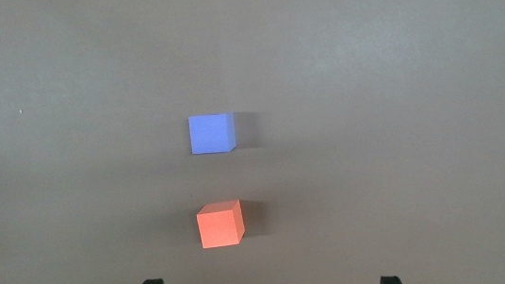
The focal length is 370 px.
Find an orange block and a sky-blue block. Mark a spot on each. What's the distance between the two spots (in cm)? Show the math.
Orange block: pixel (220, 222), depth ≈ 60.3 cm
Sky-blue block: pixel (212, 130), depth ≈ 57.8 cm
Gap across the image ≈ 15.0 cm
Depth gap = 60.3 - 57.8 = 2.5 cm
Straight-line distance = √(gap across the image² + depth gap²) = √(15.0² + 2.5²) = 15.2 cm
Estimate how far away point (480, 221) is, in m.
0.652
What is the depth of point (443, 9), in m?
0.593
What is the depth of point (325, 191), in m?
0.652
